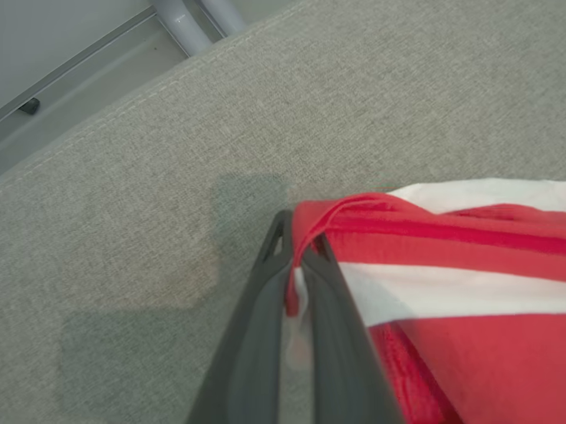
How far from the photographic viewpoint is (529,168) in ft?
0.404

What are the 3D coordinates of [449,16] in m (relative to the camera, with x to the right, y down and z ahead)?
(0.081, -0.096, 0.133)

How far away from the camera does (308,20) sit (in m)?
0.134

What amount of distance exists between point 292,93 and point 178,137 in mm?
56

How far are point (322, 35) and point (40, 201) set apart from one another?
0.501ft

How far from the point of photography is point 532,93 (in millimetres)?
125

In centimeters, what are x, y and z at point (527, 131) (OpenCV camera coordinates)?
(11.1, -3.6, 12.4)

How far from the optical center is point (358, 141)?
0.127 m

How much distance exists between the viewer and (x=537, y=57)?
12.6 cm

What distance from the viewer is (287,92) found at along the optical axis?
131 mm

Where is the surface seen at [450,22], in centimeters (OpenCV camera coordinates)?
(8.2, -9.3, 13.3)

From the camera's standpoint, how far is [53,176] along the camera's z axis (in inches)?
5.15

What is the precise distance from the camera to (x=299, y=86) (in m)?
0.131

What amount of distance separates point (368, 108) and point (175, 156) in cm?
9.0

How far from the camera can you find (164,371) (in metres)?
0.115

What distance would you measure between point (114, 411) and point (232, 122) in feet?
0.427

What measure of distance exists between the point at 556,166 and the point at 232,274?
0.153m
